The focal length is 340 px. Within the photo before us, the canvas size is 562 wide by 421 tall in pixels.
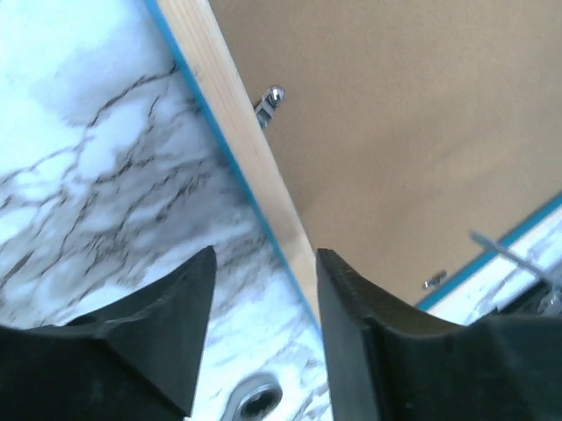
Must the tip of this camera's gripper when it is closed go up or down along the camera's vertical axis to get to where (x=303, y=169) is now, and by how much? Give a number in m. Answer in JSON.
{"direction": "up", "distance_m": 0.040}

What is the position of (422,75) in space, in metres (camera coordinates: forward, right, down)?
(0.169, 0.069, -0.069)

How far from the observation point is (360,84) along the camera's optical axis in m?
0.155

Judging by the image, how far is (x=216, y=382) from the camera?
0.218 m

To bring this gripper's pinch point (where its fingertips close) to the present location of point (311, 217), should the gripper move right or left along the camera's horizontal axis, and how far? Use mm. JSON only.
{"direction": "right", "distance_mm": 21}

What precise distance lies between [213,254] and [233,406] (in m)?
0.139

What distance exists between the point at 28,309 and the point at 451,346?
0.160 metres

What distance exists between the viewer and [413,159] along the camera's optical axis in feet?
0.636

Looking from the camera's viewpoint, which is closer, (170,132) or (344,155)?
(170,132)

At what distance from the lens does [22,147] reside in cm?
11.3

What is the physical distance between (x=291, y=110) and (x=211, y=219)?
61mm

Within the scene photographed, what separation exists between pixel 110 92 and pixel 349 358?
11.4cm

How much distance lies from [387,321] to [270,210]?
0.085 m

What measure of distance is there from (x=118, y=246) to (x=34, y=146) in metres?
0.050

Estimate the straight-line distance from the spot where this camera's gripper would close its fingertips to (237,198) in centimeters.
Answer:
3.3

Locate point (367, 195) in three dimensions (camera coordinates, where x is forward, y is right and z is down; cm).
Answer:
(19.0, 4.7, -1.1)

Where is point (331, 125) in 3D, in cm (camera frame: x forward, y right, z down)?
(15.8, 2.2, -4.1)

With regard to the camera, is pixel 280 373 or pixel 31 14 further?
pixel 280 373

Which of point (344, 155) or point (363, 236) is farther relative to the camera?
point (363, 236)

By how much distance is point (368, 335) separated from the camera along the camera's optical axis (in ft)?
0.217

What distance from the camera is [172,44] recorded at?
0.362 feet

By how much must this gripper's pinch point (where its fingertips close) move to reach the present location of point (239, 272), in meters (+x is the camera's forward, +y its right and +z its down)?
(0.034, -0.017, 0.012)

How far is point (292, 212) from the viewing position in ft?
0.511

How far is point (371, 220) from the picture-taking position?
7.96 inches

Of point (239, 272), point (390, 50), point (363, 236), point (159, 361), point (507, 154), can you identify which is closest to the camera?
point (159, 361)

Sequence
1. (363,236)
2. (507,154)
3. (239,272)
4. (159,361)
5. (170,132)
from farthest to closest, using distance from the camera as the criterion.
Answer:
(507,154)
(363,236)
(239,272)
(170,132)
(159,361)

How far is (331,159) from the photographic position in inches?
6.54
